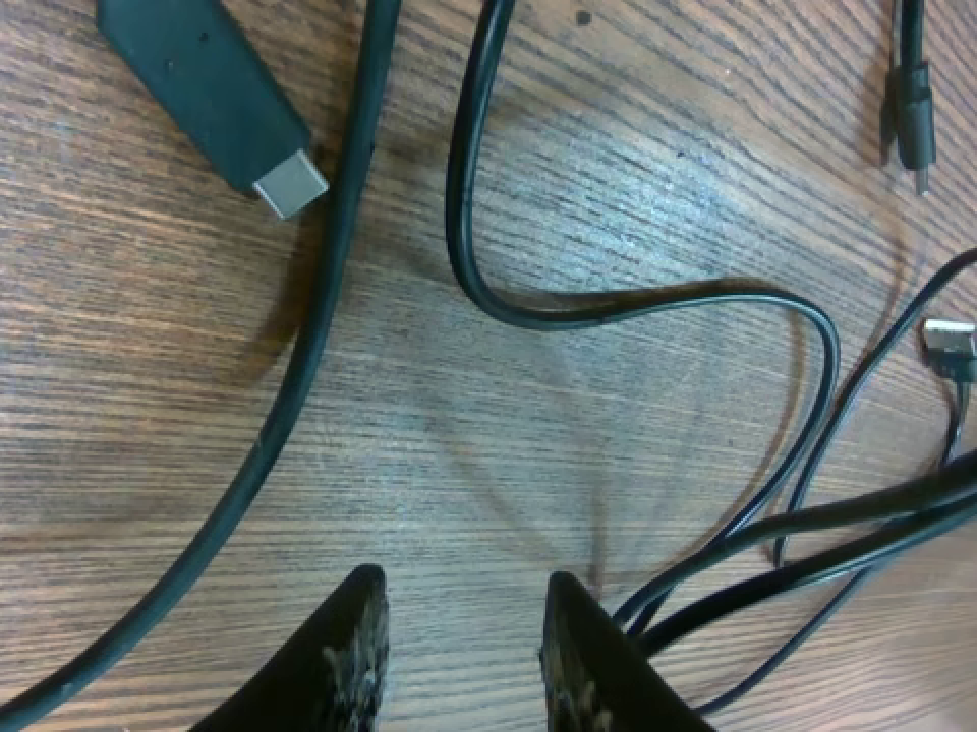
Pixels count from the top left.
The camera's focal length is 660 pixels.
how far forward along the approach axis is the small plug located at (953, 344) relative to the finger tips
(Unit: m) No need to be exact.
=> 0.10 meters
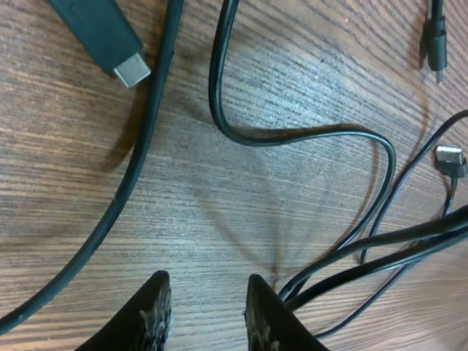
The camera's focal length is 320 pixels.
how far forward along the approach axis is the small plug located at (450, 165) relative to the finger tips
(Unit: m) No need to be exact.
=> 0.11 meters
